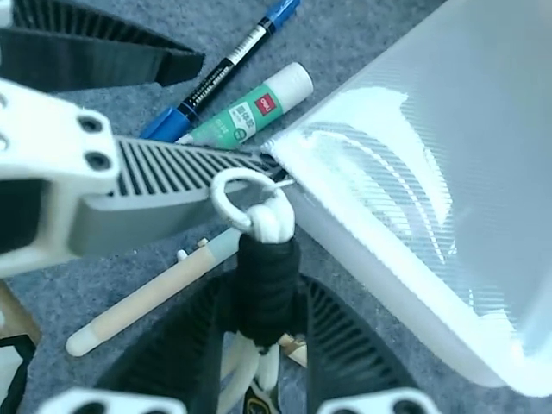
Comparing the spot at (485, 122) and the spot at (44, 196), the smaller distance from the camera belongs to the spot at (44, 196).
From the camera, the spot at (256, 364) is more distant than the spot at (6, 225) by 4.1 cm.
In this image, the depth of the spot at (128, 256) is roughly 20.3 cm.
